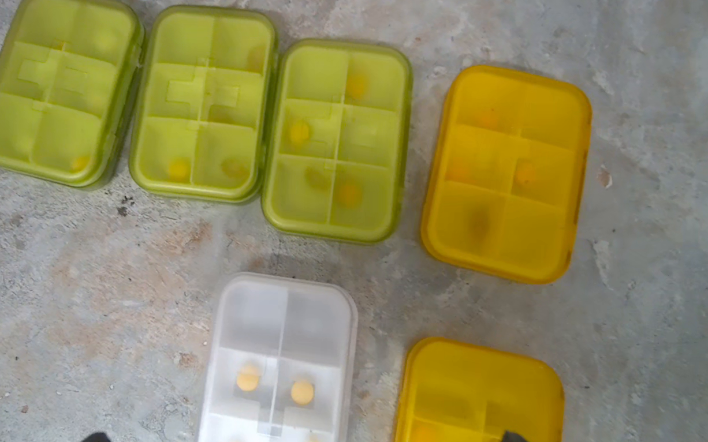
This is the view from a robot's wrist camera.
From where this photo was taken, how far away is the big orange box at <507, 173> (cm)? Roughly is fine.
21
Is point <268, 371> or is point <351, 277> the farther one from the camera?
point <351, 277>
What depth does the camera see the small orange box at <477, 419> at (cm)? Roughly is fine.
19
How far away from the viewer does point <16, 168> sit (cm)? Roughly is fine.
18
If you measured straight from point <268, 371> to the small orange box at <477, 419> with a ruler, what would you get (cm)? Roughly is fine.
10
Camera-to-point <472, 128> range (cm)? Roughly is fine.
21
